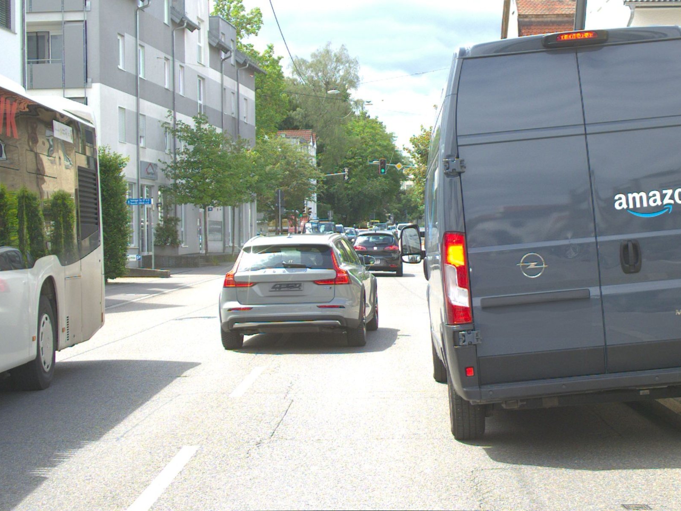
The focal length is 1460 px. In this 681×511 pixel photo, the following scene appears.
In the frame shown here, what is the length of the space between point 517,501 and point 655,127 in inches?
108

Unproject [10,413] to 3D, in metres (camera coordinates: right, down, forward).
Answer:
(-2.83, 1.35, 12.54)

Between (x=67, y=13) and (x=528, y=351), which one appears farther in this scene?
(x=67, y=13)

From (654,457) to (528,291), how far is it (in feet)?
4.56

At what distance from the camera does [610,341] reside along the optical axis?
937cm

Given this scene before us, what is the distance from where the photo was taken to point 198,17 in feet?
217

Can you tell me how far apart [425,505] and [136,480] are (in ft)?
6.41

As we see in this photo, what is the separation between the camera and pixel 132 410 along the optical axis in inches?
487

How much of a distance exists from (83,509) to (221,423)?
12.0ft

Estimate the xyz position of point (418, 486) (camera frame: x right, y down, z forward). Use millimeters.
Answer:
(452, 1332, 8487)

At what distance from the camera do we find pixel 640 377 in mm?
9366

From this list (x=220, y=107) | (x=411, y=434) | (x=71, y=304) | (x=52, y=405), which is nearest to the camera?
(x=411, y=434)

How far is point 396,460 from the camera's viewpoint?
958 cm

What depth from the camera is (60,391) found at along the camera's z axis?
14335 mm

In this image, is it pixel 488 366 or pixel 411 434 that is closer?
pixel 488 366

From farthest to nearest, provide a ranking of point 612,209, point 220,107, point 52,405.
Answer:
point 220,107 → point 52,405 → point 612,209

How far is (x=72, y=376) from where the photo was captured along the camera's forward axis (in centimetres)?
1514

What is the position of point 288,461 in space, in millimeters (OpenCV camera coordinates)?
(-341, 1334, 9514)

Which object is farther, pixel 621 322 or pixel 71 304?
pixel 71 304

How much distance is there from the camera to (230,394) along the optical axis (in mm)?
13422

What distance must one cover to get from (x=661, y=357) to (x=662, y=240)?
752 mm

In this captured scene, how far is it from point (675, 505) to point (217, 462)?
3069mm

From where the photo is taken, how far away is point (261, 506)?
7.97 meters
